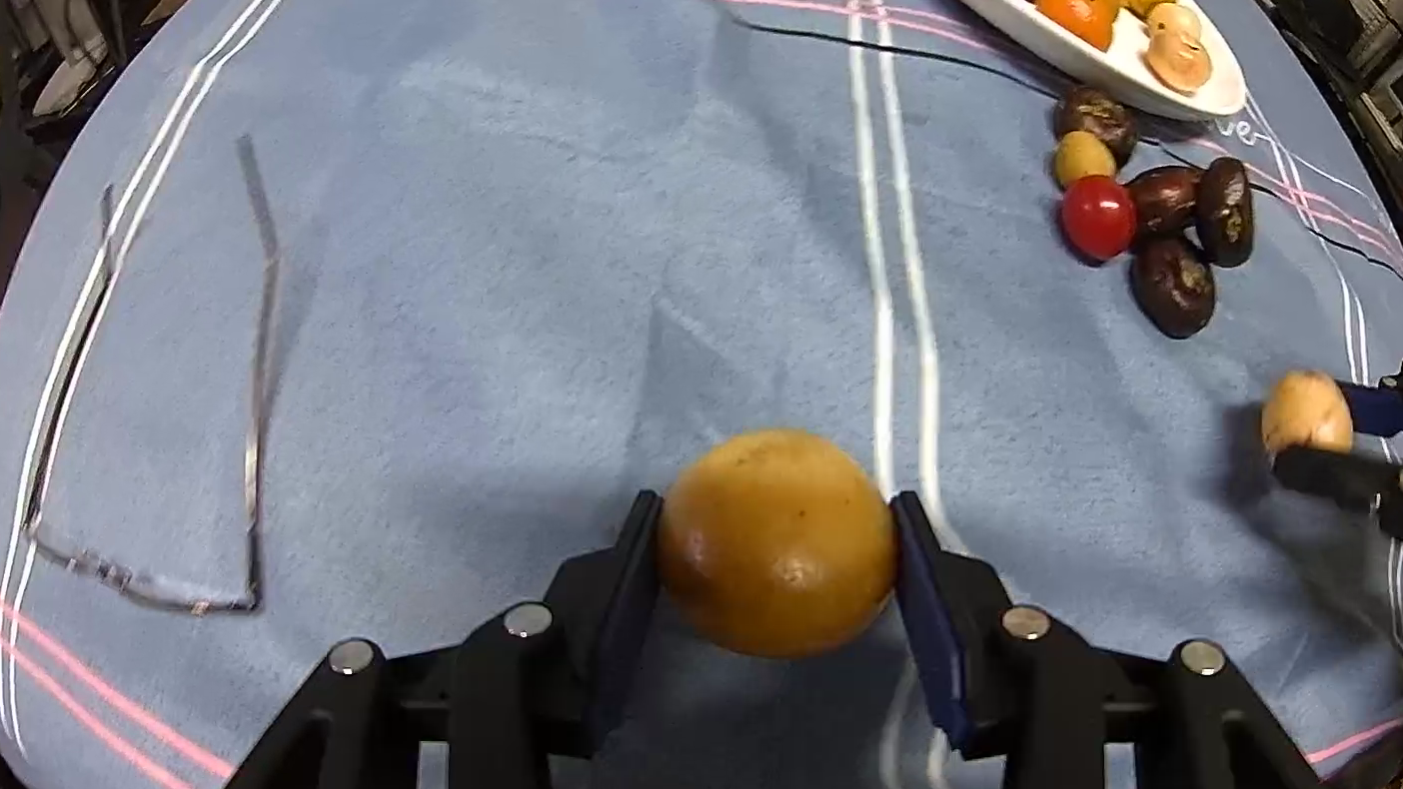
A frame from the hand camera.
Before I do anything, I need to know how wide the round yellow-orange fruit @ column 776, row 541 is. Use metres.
0.042 m

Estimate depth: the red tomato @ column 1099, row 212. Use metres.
0.202 m

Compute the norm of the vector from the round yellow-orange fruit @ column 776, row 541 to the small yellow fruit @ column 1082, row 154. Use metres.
0.207 m

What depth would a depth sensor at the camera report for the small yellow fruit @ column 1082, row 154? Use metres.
0.220 m

